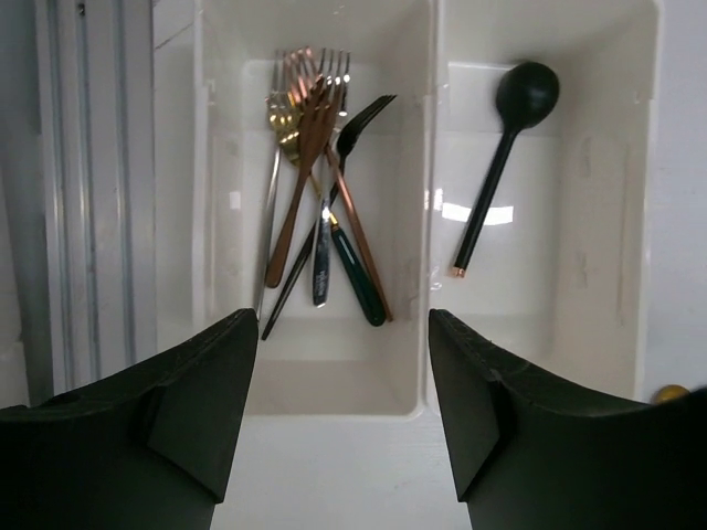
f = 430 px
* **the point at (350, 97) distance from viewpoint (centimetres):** 33.9
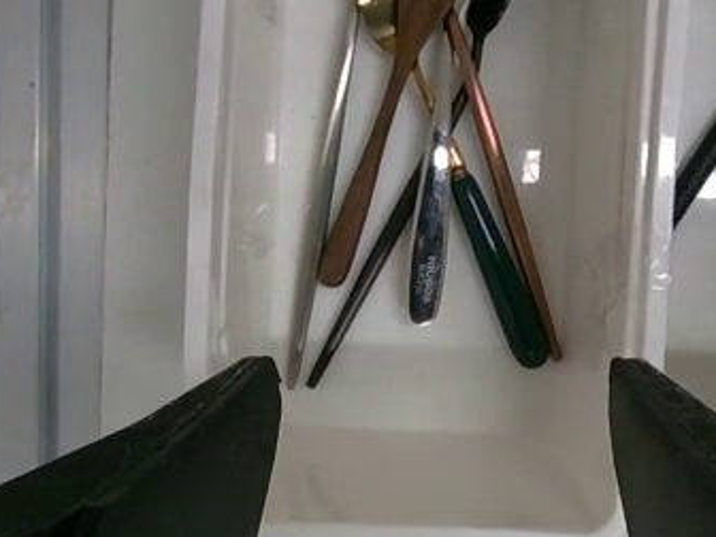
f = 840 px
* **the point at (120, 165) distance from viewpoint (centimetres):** 35.7
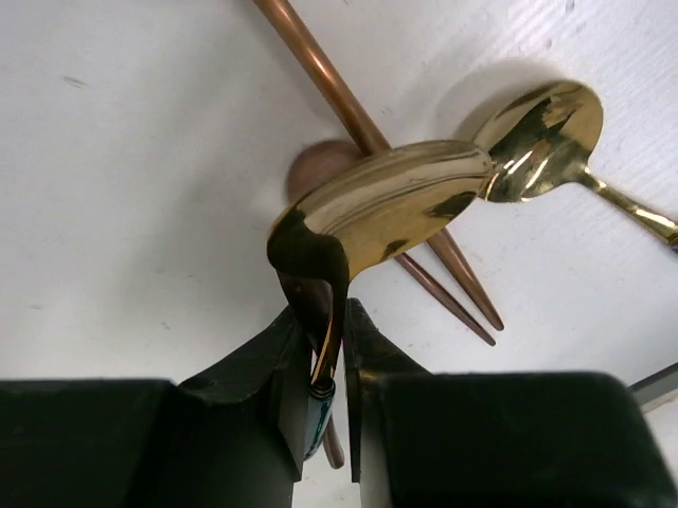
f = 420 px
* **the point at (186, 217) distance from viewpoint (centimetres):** 13.3
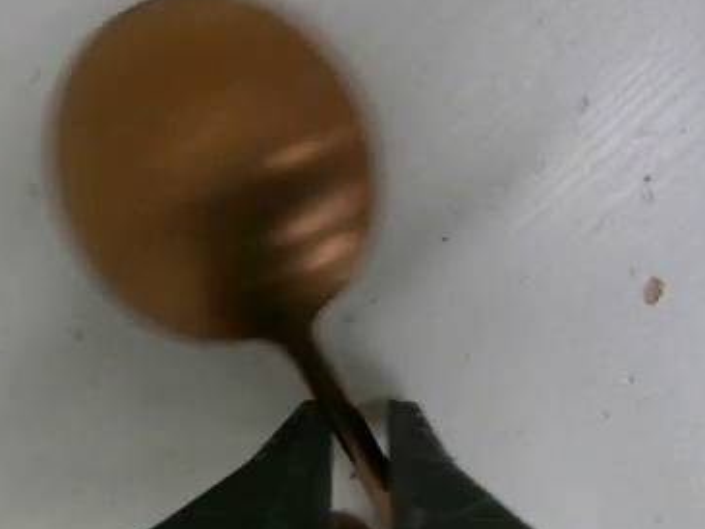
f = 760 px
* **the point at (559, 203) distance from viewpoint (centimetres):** 13.0
